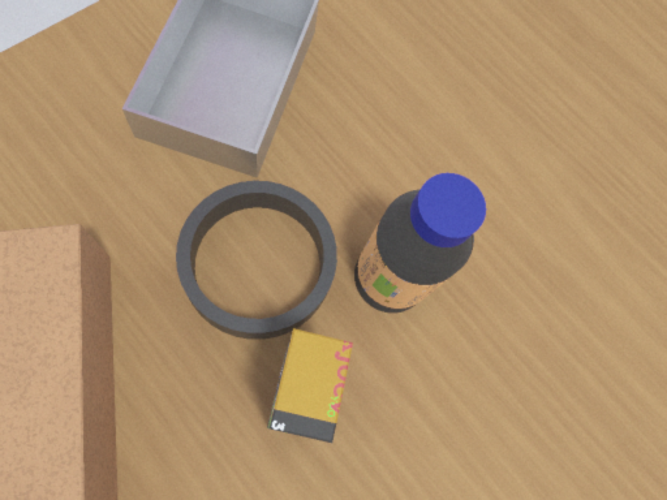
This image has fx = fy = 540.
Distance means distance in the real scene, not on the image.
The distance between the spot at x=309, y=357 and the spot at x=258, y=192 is 13.6 cm.
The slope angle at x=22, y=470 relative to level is 0°.
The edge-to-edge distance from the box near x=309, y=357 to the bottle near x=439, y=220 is 4.7 cm.
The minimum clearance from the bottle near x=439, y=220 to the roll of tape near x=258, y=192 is 1.4 cm.
